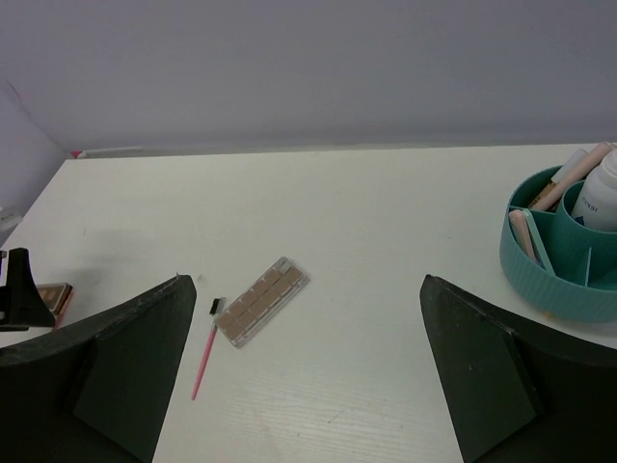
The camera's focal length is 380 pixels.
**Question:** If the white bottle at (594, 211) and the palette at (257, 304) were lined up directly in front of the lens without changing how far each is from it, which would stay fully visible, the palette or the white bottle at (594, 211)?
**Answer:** the white bottle

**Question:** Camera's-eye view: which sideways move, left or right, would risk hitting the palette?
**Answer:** left

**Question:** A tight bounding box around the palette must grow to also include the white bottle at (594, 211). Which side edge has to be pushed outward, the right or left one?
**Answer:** right

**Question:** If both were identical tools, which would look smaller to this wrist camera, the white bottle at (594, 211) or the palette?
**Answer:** the palette

